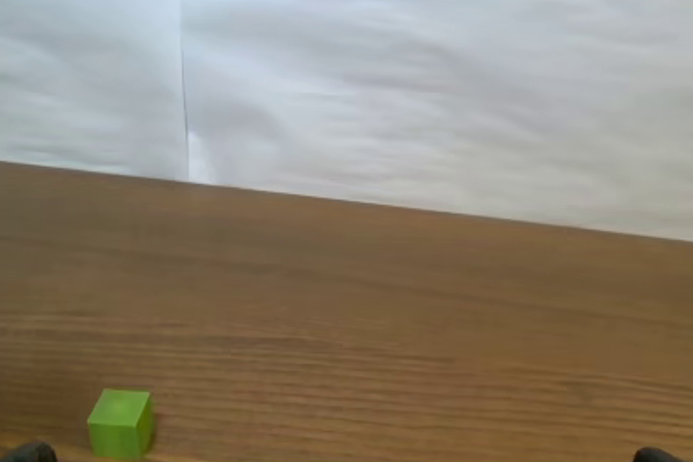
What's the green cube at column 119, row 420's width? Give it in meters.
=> 0.033 m
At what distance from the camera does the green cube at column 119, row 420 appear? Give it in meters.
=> 0.307 m
